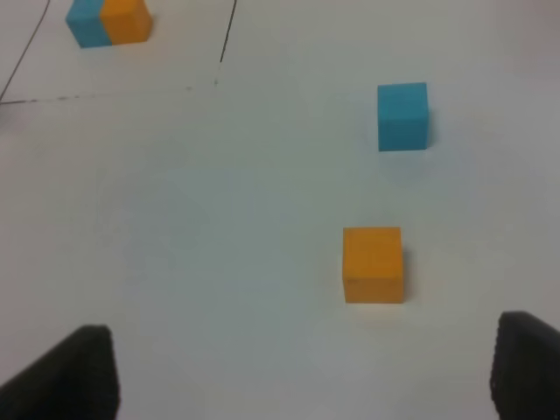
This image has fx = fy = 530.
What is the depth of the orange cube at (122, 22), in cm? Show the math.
True size ≈ 5.4 cm
Edge pixels: (102, 22), (151, 22)
Size in pixels = 151 - 102 = 49 px
Distance = focal length · true size / size in pixels = 530 · 5.4 / 49 = 58.4 cm
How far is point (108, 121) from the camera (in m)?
0.53
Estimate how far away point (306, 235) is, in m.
0.42
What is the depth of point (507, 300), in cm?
36.6
